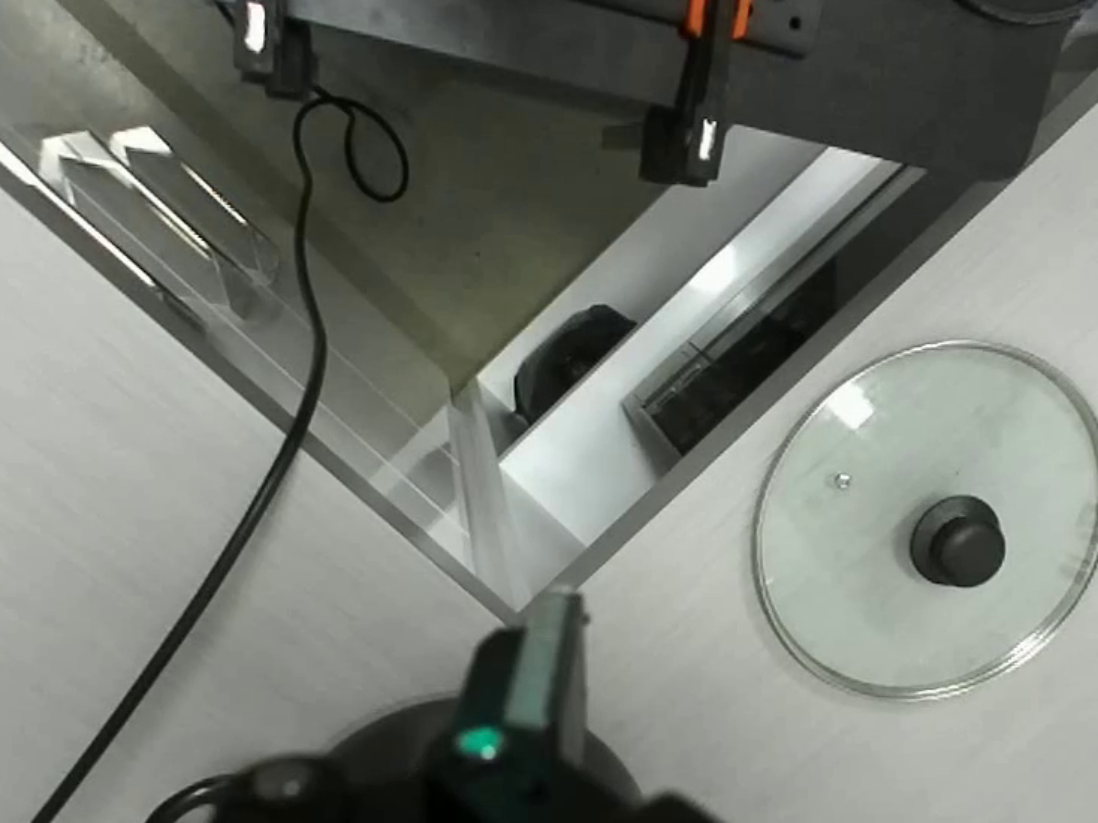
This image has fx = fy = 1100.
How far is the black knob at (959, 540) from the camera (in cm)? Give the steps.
Real size ≈ 5.9 cm
Opposite edges: (912, 533), (1005, 548)
Size in pixels = sqrt((1005 - 912)^2 + (548 - 533)^2) = 94 px
Depth = focal length * real size / size in pixels = 1100 * 5.9 / 94 = 69.0 cm
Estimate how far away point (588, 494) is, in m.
1.17
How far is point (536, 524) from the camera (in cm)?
107.6
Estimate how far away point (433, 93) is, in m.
1.50
